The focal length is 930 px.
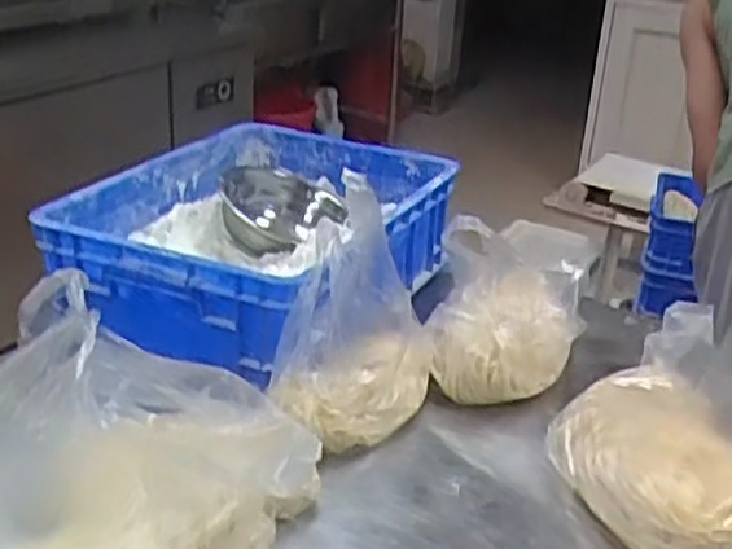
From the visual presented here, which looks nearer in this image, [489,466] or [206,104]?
[489,466]

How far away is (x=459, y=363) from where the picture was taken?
92.8 cm

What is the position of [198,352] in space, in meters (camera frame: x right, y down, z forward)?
(-0.169, 0.080, 0.956)

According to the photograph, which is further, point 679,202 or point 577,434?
point 679,202

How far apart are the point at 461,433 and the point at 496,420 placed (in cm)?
3.9

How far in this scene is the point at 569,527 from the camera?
795 millimetres

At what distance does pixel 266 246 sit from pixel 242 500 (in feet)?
1.548

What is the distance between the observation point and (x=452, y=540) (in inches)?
30.11

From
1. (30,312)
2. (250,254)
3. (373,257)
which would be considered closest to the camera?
(30,312)

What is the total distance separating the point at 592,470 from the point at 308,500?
0.242m

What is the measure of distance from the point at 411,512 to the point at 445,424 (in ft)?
0.494

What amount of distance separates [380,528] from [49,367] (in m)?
0.305

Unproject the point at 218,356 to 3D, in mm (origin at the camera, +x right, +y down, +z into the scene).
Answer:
(-148, 83, 946)

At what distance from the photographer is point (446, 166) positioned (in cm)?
123.5

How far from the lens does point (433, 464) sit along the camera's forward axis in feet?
2.812

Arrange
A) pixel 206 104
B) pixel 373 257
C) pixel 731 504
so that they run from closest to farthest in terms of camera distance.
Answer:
pixel 731 504 < pixel 373 257 < pixel 206 104

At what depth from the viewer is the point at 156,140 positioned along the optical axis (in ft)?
9.016

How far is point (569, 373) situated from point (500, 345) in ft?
0.396

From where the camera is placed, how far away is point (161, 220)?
1.152 metres

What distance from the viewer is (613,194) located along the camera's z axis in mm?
2614

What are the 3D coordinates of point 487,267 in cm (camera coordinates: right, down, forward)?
(13.0, -0.8, 99.2)

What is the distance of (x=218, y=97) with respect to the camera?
2805mm

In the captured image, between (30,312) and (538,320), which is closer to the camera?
(30,312)
